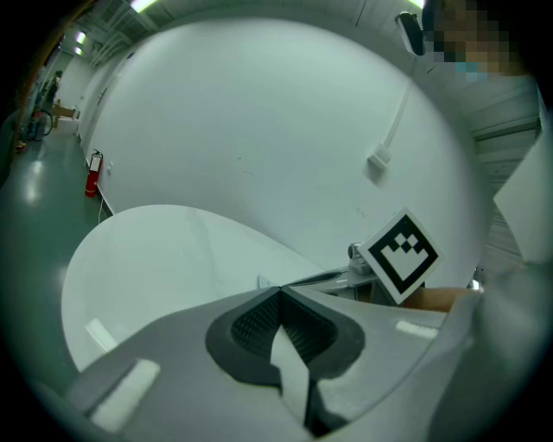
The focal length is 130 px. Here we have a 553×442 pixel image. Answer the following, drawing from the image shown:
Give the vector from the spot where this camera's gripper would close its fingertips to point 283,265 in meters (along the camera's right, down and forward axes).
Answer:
(0.012, 0.080, 0.278)

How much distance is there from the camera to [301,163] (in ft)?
1.675

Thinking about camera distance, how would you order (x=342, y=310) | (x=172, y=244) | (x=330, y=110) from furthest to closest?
(x=330, y=110)
(x=172, y=244)
(x=342, y=310)

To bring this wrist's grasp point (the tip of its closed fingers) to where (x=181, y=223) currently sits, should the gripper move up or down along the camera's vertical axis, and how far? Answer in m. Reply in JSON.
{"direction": "up", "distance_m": 0.051}

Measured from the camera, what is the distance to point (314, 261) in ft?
1.872

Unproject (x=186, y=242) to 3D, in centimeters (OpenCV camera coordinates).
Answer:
(-17.9, 3.9, 22.4)

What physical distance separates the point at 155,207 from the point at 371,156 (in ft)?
2.509

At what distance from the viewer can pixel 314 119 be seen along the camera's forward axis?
1.547 ft

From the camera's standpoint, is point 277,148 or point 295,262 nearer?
point 295,262

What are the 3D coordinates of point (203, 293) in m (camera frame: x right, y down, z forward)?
(-0.106, 0.103, 0.158)

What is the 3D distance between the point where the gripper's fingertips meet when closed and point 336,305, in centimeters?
5.1

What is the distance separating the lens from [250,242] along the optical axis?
0.399m

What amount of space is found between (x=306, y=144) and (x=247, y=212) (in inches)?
15.23

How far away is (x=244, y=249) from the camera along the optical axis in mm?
338

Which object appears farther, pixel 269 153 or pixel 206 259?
pixel 269 153

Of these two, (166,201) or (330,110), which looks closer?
(330,110)

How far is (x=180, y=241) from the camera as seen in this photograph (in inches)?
8.48

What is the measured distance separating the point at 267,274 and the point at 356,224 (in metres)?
0.458

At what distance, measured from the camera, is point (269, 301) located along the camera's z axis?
87mm

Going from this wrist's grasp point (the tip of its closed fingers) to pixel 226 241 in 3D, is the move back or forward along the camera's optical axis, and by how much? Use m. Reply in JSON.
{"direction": "forward", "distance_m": 0.213}

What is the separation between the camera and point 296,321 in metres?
0.080

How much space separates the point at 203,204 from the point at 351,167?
2.260 ft

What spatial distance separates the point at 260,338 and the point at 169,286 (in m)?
0.144

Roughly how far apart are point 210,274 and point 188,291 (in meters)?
0.051

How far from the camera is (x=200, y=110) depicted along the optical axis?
1.622 ft

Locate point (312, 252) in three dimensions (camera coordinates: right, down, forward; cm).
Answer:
(15.6, 13.6, 56.5)

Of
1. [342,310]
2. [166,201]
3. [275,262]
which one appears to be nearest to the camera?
[342,310]
